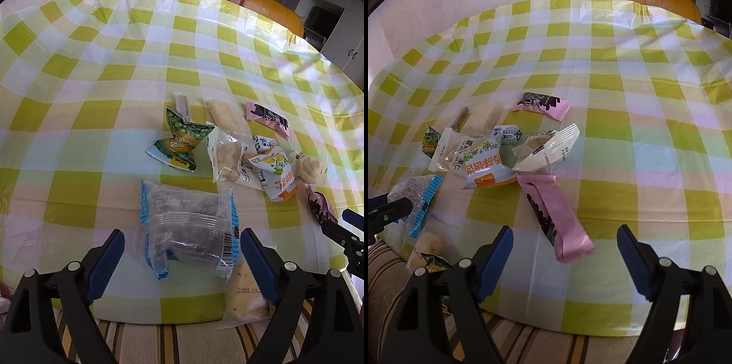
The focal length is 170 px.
- Depth-wise, point (501, 117) or the pink bar at pixel (558, 221): which comes first?
= pink bar at pixel (558, 221)
- Please tell me the depth of point (500, 246) as seen from the camera. In inches, please. Leave out the unit.
= 3.7
- Is point (485, 170) farther from the camera than point (638, 273), or is it the other way around?
= point (485, 170)
- So how far away from us is point (642, 267) in this picture? In inches, please. Leave out the unit.
= 2.7
